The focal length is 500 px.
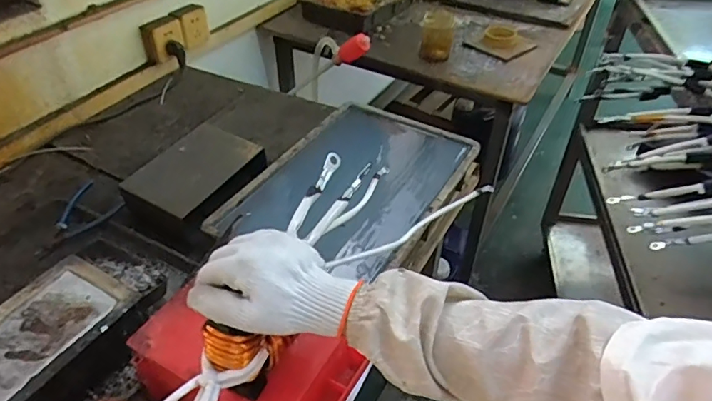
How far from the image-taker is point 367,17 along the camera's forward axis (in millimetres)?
1456

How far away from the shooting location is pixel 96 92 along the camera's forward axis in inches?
44.76

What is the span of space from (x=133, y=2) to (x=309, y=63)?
20.69 inches

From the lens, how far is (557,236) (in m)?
1.745

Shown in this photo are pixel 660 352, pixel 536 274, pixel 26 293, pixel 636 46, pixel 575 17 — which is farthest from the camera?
pixel 536 274

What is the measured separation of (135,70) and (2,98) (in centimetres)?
29.8

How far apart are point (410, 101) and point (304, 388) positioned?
7.027 ft

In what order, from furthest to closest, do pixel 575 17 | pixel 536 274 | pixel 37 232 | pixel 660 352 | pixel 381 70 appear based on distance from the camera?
pixel 536 274
pixel 575 17
pixel 381 70
pixel 37 232
pixel 660 352

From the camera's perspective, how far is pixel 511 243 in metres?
1.890

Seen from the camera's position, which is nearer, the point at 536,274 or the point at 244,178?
the point at 244,178

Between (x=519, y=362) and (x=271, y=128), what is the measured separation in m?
0.797

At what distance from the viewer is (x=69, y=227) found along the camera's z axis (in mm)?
830

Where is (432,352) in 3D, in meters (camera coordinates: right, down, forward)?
(0.062, 0.124, 0.407)

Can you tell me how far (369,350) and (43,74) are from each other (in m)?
0.980

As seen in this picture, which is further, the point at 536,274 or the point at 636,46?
the point at 536,274

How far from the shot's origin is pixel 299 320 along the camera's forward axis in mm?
422

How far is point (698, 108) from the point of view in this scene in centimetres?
73.9

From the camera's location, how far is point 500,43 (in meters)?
1.423

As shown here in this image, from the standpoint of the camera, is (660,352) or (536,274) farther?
(536,274)

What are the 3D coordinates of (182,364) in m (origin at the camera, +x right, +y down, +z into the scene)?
(-0.188, 0.178, 0.542)

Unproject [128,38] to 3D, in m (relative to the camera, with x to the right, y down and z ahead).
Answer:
(-0.525, -0.374, 1.157)

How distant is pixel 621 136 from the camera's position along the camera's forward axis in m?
1.399

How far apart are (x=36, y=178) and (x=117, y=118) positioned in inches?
8.99
